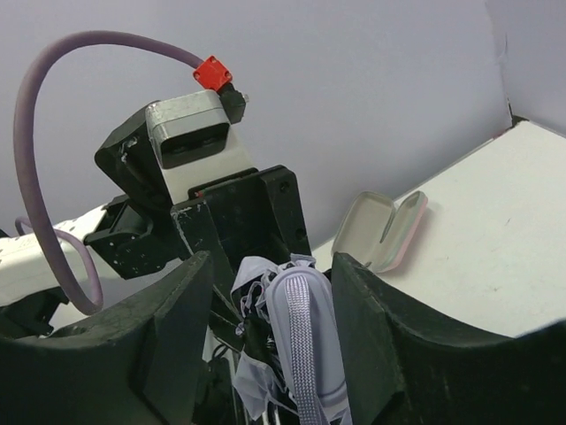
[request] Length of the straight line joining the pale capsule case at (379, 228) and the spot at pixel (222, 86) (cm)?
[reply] About 60.0 cm
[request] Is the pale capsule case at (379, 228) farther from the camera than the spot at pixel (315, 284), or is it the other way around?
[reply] The pale capsule case at (379, 228)
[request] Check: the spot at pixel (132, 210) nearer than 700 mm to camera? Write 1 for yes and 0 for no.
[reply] 1
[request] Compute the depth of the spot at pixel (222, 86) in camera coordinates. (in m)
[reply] About 0.221 m
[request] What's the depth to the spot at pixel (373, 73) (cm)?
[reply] About 70.8 cm
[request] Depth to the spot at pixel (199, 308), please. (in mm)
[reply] About 116 mm
